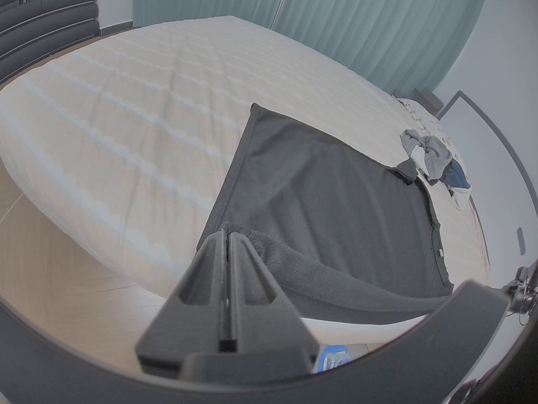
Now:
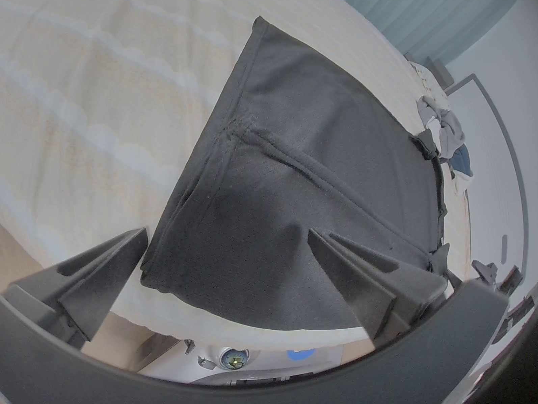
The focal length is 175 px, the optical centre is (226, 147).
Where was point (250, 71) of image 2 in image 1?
[249, 142]
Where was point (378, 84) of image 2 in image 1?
[355, 131]
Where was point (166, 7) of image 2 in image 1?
[194, 99]
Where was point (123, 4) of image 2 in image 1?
[166, 96]
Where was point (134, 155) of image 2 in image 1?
[189, 191]
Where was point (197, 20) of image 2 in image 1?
[215, 109]
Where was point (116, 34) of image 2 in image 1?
[167, 120]
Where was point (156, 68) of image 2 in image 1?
[195, 143]
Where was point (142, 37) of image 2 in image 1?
[184, 123]
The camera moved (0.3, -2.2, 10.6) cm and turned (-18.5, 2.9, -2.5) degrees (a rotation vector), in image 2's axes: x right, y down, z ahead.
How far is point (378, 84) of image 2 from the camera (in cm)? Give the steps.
Match in image 1: (355, 131)
Lens distortion: too large to triangulate
Depth ≈ 29.8 cm
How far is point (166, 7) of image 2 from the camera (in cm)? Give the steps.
Match in image 1: (194, 99)
Lens distortion: too large to triangulate
Depth ≈ 17.3 cm
